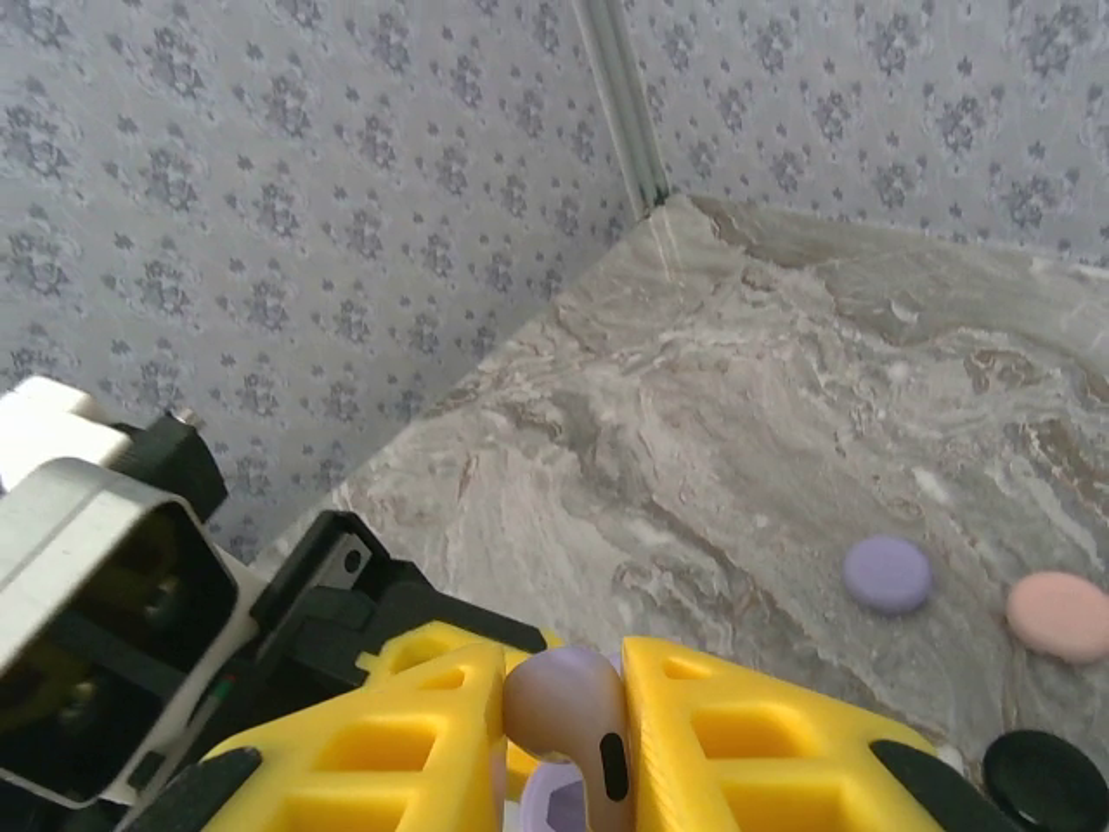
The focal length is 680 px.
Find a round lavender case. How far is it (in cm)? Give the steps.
Position in the image: (888, 572)
Endpoints: (887, 536), (887, 614)
Span in pixels = 614 − 536 = 78 px
Real span ≈ 4.7 cm
Distance from the camera = focal length × real span ÷ span in pixels = 680 × 4.7 ÷ 78 = 41.0 cm
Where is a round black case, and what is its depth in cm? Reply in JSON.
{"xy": [1040, 777], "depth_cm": 31.5}
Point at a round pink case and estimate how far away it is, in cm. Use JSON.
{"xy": [1059, 617], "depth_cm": 35.8}
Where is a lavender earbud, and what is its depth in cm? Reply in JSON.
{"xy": [558, 702], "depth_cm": 8.5}
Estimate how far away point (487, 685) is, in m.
0.078
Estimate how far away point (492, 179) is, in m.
0.732
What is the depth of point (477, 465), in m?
0.618
